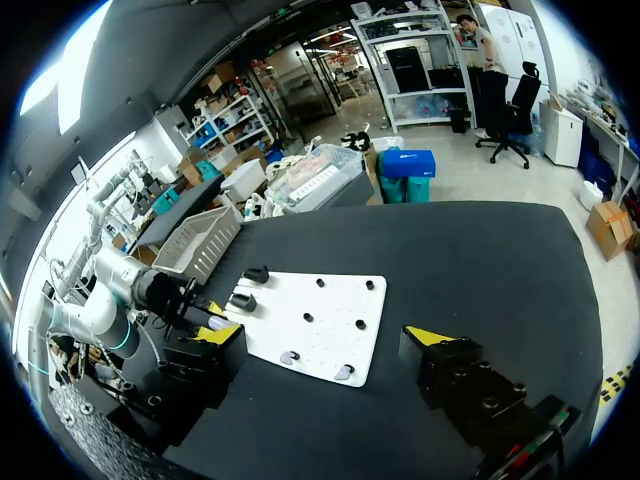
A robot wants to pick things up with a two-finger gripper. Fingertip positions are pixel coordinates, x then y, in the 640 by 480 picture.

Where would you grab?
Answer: [[337, 370], [362, 382]]

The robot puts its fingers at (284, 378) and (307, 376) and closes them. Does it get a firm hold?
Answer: No

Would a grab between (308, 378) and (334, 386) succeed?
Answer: No

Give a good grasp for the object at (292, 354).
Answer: [[293, 342], [296, 378]]

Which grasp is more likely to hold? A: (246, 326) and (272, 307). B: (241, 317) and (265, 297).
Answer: B

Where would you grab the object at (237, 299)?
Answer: [[233, 321], [258, 288]]

